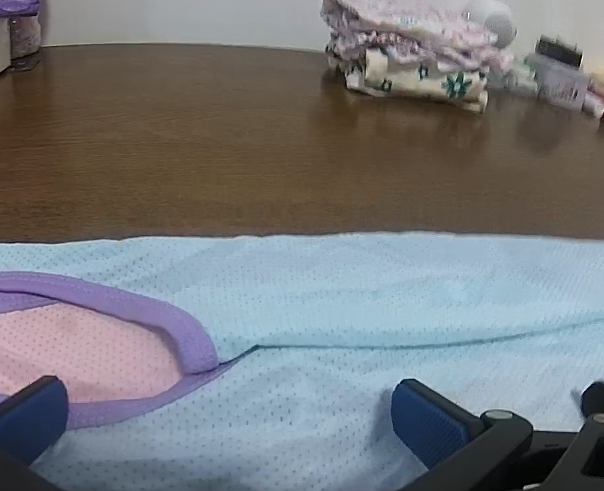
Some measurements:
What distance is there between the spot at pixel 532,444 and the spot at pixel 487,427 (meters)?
About 0.012 m.
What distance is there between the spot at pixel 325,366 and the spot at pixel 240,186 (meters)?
About 0.153 m.
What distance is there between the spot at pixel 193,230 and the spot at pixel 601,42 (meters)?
About 0.898 m.
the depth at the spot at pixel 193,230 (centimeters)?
About 24.7 cm.
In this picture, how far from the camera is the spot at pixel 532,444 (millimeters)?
About 87 mm.
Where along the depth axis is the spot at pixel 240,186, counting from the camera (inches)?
About 11.6 in.
